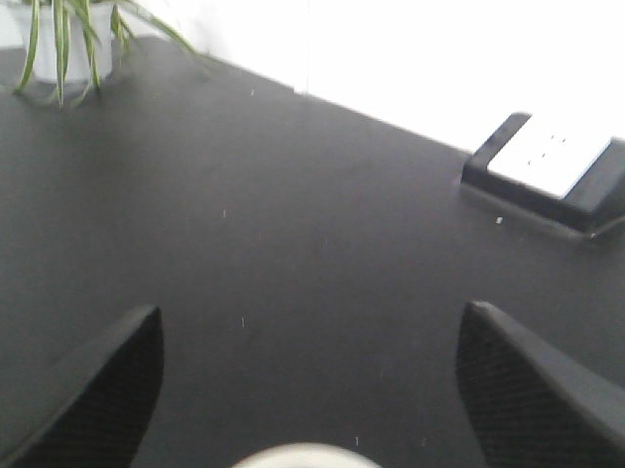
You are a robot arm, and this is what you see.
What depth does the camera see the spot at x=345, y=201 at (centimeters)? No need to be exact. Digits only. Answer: 52
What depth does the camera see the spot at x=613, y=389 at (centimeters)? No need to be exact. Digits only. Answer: 8
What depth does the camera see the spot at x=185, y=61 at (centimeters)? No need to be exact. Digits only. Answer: 110
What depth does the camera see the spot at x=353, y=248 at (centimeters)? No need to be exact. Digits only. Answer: 44
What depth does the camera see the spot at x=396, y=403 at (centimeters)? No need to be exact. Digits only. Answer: 30
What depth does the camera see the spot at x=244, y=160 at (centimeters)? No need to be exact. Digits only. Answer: 62
